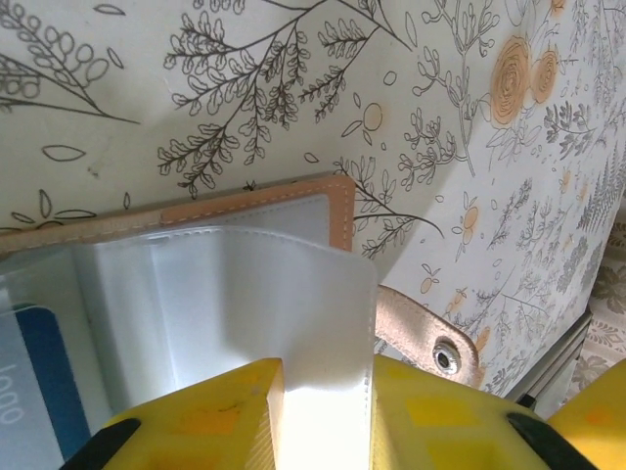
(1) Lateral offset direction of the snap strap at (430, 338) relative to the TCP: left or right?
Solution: The snap strap at (430, 338)? right.
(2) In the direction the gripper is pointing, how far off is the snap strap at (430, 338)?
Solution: That'd be 2.5cm.
